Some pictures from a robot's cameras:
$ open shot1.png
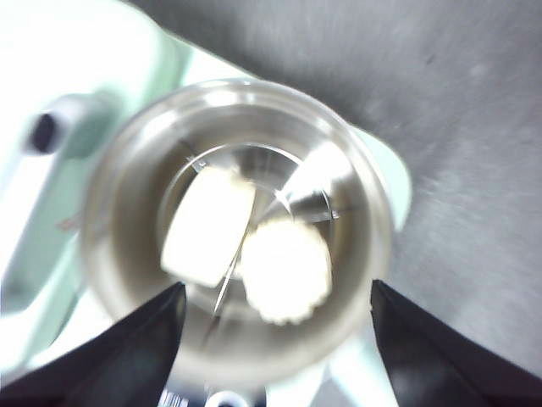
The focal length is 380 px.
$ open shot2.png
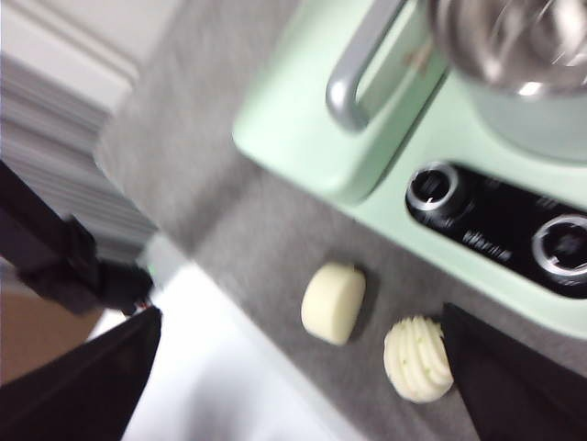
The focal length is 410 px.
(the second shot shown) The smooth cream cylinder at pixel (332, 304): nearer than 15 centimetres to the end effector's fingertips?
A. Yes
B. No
B
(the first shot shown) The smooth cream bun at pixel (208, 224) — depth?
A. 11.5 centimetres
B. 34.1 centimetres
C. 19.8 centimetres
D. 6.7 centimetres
C
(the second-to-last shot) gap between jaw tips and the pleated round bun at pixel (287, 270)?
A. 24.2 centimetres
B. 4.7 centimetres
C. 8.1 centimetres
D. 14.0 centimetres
C
